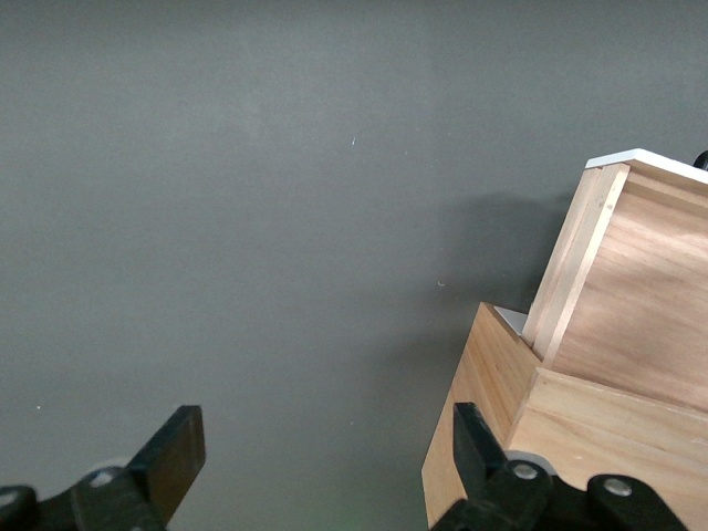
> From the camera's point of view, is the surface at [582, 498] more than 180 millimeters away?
no
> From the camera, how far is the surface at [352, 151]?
51.5 centimeters
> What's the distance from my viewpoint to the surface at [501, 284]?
53.9 centimeters
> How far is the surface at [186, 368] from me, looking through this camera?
58.9 centimeters
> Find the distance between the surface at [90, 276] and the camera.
56.9 centimeters
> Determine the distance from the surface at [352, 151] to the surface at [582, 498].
46.2 centimeters
